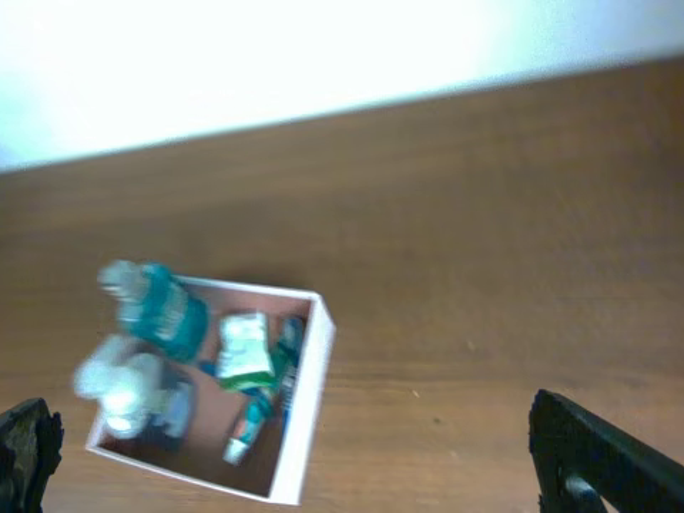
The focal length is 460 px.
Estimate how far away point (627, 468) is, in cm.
6.7
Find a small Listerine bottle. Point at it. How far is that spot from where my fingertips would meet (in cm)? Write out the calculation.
Where the fingertips would meet: at (274, 424), depth ≈ 9.5 cm
Small Listerine bottle: at (163, 315), depth ≈ 48.1 cm
Forward = object depth − fingertip depth = 48.1 − 9.5 = 38.6 cm
Right of the fingertips ≈ -11.6 cm
Down from the fingertips ≈ 2.8 cm
Distance = √(forward² + right² + down²) = √(38.6² + (-11.6)² + 2.8²) = 40.4 cm
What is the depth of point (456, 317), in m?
0.499
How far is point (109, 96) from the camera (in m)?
0.700
